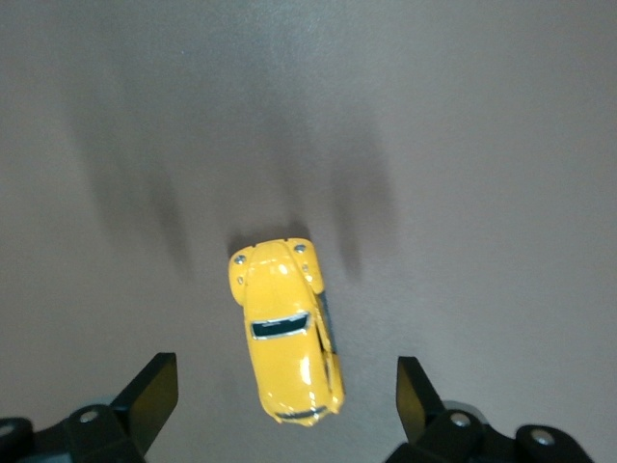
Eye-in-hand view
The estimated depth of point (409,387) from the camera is 13.0 centimeters.
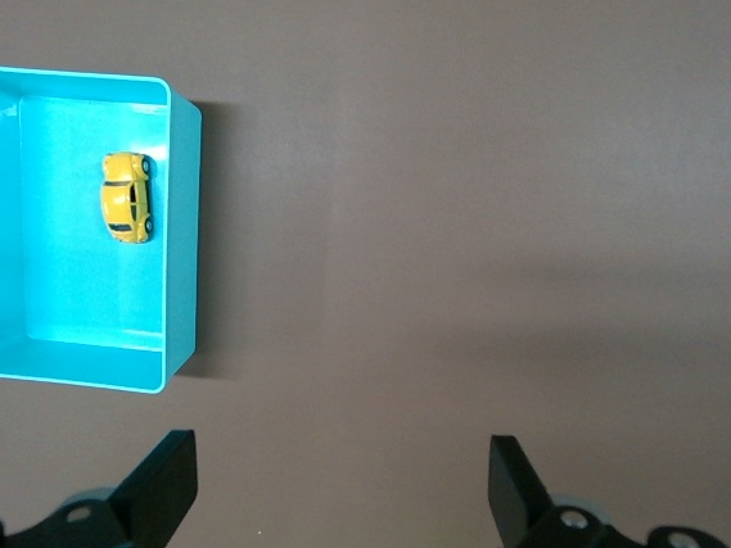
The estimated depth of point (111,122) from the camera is 59.1 centimeters.
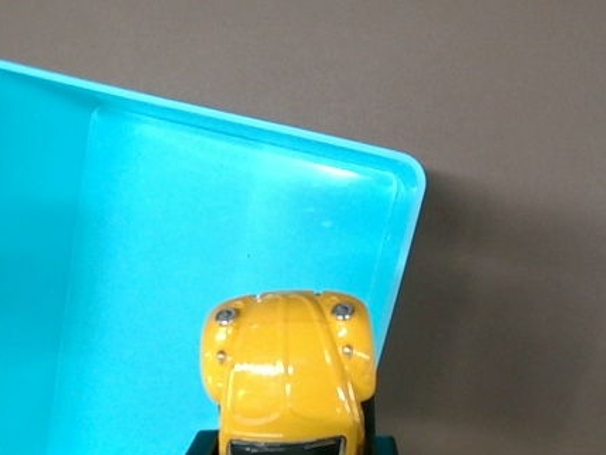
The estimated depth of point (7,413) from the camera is 38.0 centimeters.
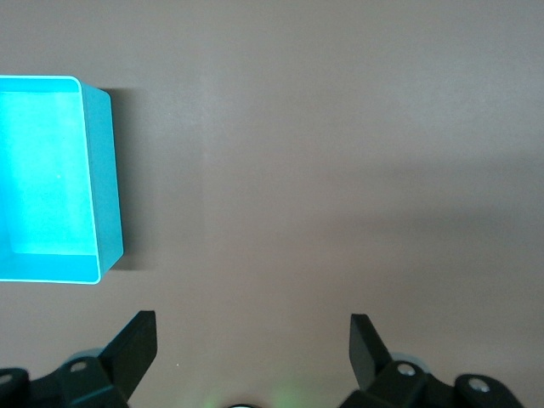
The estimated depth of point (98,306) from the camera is 65.4 centimeters.
